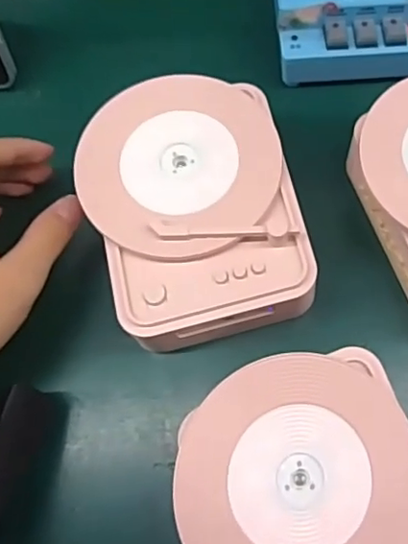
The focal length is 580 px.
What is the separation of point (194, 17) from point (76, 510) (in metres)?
0.309

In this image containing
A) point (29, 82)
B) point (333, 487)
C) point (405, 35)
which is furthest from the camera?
point (29, 82)

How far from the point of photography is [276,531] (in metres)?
0.242

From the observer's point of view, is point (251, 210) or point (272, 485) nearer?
point (272, 485)

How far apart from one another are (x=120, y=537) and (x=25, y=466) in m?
0.058

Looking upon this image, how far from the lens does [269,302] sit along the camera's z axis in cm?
28.1

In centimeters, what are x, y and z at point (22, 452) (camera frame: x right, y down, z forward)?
(-7.8, 7.9, 28.8)

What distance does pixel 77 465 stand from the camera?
303mm

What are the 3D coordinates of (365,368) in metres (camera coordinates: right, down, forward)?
(0.073, 0.044, 0.259)

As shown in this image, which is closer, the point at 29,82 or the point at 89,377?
the point at 89,377

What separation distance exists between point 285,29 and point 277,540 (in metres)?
0.273

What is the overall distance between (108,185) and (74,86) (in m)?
0.124

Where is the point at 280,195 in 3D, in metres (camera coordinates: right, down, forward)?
(0.039, -0.039, 0.290)

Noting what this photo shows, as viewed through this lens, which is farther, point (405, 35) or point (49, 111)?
point (49, 111)

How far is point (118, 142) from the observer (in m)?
0.303

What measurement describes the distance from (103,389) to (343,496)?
0.431 feet

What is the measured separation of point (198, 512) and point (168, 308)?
8.8cm

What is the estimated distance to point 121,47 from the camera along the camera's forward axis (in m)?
0.390

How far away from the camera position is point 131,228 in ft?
0.959

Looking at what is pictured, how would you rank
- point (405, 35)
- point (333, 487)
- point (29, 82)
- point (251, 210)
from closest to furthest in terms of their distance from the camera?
point (333, 487), point (251, 210), point (405, 35), point (29, 82)

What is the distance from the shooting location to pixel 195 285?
0.930 feet

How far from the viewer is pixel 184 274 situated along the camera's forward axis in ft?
0.935

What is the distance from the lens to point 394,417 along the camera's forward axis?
0.813ft
